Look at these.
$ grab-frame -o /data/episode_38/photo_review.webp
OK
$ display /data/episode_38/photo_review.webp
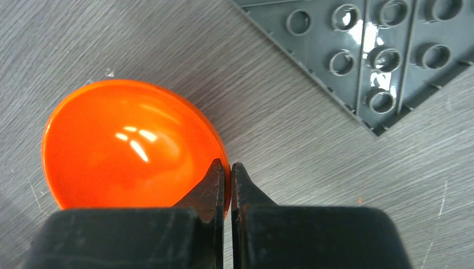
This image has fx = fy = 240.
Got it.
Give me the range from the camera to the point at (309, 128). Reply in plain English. The distance from the camera to the point at (309, 128) is 16.9cm.
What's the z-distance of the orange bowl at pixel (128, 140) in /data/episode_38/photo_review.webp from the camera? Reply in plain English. From the lens, the orange bowl at pixel (128, 140) in /data/episode_38/photo_review.webp is about 15.7cm away.
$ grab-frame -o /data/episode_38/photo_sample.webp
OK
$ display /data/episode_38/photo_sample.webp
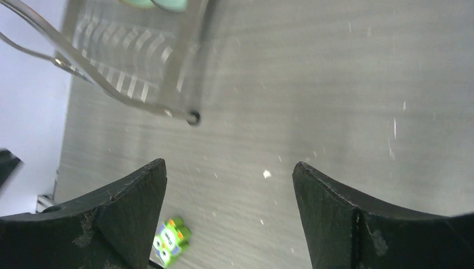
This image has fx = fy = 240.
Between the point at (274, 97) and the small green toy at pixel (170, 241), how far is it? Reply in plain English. The vector from the small green toy at pixel (170, 241) to the point at (274, 97) has a length of 26.7cm.
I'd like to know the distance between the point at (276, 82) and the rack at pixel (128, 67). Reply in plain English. A straight line from the point at (276, 82) to the rack at pixel (128, 67) would be 31.9cm long.
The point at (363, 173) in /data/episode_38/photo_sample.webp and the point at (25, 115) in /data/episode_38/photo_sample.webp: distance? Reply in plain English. The distance of the point at (363, 173) in /data/episode_38/photo_sample.webp from the point at (25, 115) in /data/episode_38/photo_sample.webp is about 78.1cm.
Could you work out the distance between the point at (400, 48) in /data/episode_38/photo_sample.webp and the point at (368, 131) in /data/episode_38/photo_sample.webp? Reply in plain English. The straight-line distance between the point at (400, 48) in /data/episode_38/photo_sample.webp and the point at (368, 131) in /data/episode_38/photo_sample.webp is 9.2cm.
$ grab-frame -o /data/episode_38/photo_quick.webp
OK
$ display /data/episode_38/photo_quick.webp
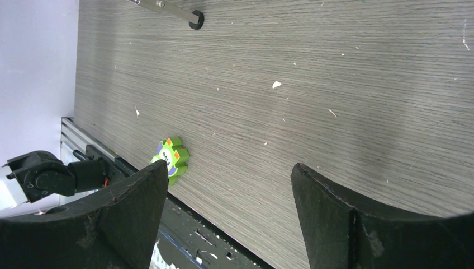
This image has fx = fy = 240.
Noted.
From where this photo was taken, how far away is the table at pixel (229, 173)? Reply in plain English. From the viewpoint of this photo, the table at pixel (229, 173) is 29.7cm away.
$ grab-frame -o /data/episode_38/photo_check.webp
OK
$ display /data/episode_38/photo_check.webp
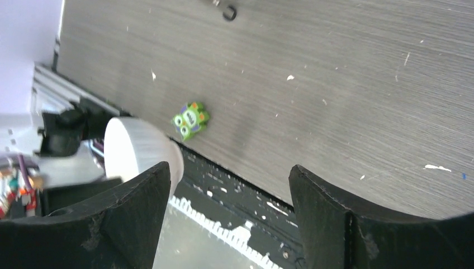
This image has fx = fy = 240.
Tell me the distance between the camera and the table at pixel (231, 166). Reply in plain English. The table at pixel (231, 166) has a depth from the camera of 44.6cm.
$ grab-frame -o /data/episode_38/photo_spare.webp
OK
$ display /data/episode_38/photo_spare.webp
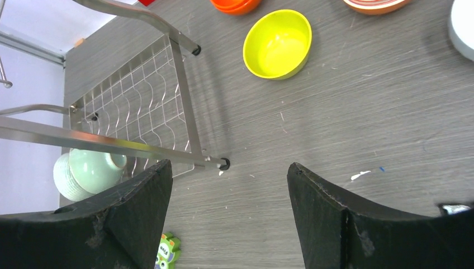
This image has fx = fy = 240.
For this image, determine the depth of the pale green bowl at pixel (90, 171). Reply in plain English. In this image, the depth of the pale green bowl at pixel (90, 171) is roughly 45.5cm.
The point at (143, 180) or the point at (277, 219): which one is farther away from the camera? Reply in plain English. Depth comparison of the point at (143, 180) and the point at (277, 219): the farther is the point at (277, 219).
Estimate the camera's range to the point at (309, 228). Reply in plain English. The distance between the lens and the point at (309, 228) is 10.8cm.
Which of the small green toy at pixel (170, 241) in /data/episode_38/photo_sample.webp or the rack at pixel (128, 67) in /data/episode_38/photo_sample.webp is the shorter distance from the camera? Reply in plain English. Of the two, the small green toy at pixel (170, 241) in /data/episode_38/photo_sample.webp and the rack at pixel (128, 67) in /data/episode_38/photo_sample.webp, the one nearest the camera is the small green toy.
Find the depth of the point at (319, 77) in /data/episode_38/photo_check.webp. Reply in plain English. The distance from the camera to the point at (319, 77) in /data/episode_38/photo_check.webp is 36.2cm.
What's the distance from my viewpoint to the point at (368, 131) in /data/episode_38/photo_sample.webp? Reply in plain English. The z-distance from the camera to the point at (368, 131) in /data/episode_38/photo_sample.webp is 26.1cm.
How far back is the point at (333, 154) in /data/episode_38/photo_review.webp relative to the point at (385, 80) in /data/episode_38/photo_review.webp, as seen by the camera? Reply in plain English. Relative to the camera, the point at (333, 154) in /data/episode_38/photo_review.webp is deeper than the point at (385, 80) in /data/episode_38/photo_review.webp by 3.9cm.
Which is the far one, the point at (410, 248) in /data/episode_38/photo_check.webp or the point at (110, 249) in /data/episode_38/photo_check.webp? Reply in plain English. Seen from the camera, of the point at (410, 248) in /data/episode_38/photo_check.webp and the point at (110, 249) in /data/episode_38/photo_check.webp the further one is the point at (110, 249) in /data/episode_38/photo_check.webp.
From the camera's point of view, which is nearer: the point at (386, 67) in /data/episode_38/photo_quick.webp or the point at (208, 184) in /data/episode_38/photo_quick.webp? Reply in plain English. In the comparison between the point at (386, 67) in /data/episode_38/photo_quick.webp and the point at (208, 184) in /data/episode_38/photo_quick.webp, the closer to the camera is the point at (386, 67) in /data/episode_38/photo_quick.webp.
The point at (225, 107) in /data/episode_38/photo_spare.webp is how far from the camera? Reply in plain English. The estimated depth of the point at (225, 107) in /data/episode_38/photo_spare.webp from the camera is 46.9cm.
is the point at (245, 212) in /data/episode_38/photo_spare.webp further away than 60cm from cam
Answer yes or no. No
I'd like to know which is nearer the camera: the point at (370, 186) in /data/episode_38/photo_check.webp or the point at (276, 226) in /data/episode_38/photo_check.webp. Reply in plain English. Of the point at (370, 186) in /data/episode_38/photo_check.webp and the point at (276, 226) in /data/episode_38/photo_check.webp, the lower depth value goes to the point at (370, 186) in /data/episode_38/photo_check.webp.
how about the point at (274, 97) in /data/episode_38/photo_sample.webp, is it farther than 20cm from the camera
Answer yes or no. Yes
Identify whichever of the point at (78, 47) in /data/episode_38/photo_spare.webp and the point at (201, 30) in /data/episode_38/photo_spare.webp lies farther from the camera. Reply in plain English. Comparing the point at (78, 47) in /data/episode_38/photo_spare.webp with the point at (201, 30) in /data/episode_38/photo_spare.webp, the object at greater depth is the point at (78, 47) in /data/episode_38/photo_spare.webp.
